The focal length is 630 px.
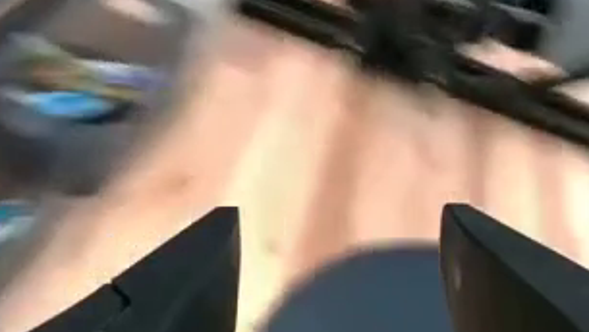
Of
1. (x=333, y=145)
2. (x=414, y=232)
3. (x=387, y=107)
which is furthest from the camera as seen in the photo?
(x=387, y=107)

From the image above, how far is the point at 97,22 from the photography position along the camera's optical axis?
0.60 metres

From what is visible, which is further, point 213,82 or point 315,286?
point 213,82

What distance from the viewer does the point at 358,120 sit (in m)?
0.67

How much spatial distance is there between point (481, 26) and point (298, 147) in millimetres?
202

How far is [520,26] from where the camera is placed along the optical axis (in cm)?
50.1

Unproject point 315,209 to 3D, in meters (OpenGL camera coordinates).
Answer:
(0.018, -0.037, -0.550)

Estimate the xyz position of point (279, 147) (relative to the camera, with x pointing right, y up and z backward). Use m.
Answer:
(-0.015, 0.018, -0.596)

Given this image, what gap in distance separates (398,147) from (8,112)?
373mm

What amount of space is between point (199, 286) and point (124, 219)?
42.3 centimetres

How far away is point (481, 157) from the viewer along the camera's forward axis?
684 millimetres

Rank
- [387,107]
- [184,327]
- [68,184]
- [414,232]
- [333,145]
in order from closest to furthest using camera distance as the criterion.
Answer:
[184,327] < [68,184] < [414,232] < [333,145] < [387,107]

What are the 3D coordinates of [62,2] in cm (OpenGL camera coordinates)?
(-22.0, 15.5, -58.2)

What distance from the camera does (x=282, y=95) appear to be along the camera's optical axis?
0.66 m

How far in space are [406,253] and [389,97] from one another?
0.757 feet

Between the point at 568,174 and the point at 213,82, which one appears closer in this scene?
the point at 213,82

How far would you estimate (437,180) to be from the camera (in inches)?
24.78

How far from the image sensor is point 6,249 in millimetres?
380

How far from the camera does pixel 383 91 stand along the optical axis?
28.40 inches

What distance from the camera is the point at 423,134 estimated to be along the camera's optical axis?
0.68 metres

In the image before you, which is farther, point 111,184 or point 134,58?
point 134,58

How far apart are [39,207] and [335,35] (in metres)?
0.42

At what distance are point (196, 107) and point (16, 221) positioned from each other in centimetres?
23.4
